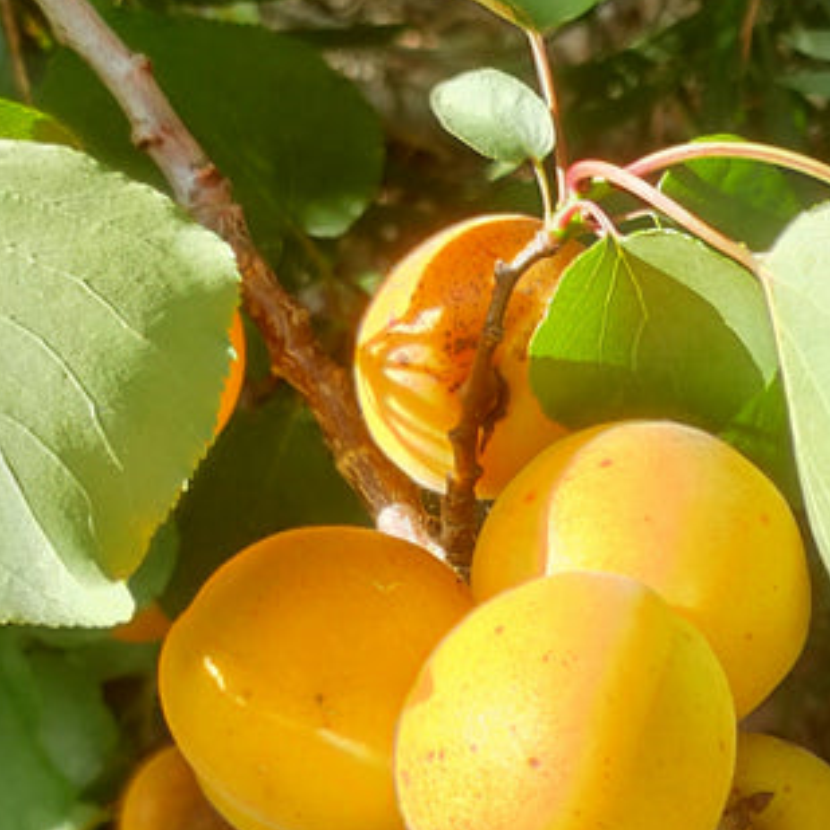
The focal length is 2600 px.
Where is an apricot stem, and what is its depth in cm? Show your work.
Location: (482, 404)
Endpoints: (452, 565), (541, 226)
Size in the image = √((541 - 452)² + (565 - 226)²) = 350 px
Actual size ≈ 5.3 cm
Depth = focal length × actual size / size in the image = 2600 × 5.3 / 350 = 39.4 cm
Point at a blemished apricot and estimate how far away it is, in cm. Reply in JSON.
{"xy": [565, 750], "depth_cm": 33.0}
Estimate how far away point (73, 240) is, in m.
0.35
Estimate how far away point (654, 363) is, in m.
0.40
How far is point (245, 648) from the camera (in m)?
0.37
